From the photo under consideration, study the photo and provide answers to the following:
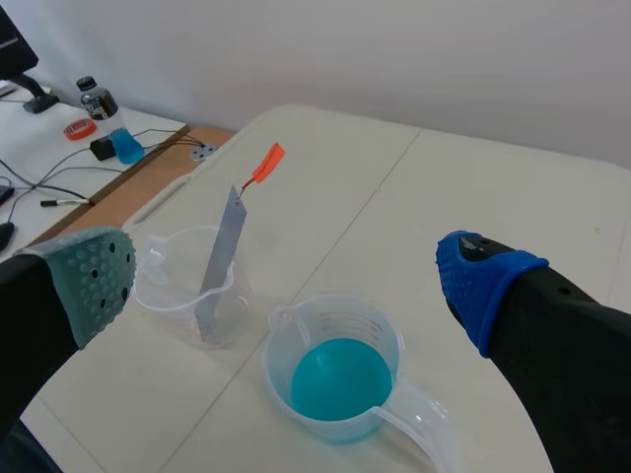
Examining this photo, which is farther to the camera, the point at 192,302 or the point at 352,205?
the point at 352,205

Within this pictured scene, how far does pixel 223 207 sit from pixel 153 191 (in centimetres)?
52.2

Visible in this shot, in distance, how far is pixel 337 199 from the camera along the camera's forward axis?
1.589ft

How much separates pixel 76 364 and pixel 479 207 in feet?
1.519

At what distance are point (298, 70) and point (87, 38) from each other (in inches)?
30.46

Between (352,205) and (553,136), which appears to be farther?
(553,136)

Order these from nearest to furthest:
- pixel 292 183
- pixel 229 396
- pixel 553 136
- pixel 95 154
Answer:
pixel 229 396, pixel 292 183, pixel 553 136, pixel 95 154

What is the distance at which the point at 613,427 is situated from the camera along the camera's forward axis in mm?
61

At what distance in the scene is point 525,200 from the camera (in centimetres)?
43.9

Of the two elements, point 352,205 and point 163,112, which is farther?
point 163,112

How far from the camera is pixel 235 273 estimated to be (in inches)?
16.11

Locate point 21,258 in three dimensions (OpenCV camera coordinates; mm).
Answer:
(-63, 5, 80)

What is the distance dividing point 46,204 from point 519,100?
1070 millimetres

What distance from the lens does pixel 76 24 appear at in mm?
1112

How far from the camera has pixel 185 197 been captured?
0.535 m

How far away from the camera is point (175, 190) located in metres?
0.560

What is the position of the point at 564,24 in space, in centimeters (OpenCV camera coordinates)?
(30.8, -26.7, 48.2)

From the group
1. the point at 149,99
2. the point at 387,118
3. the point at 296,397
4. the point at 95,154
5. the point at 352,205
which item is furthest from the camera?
the point at 149,99

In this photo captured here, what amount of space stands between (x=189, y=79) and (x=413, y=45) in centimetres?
63.2

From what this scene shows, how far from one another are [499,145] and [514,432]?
0.358 meters

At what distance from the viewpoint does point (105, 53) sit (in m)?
1.135

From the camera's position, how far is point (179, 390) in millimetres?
351

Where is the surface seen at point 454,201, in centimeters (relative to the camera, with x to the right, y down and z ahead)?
(15.6, -3.9, 45.4)
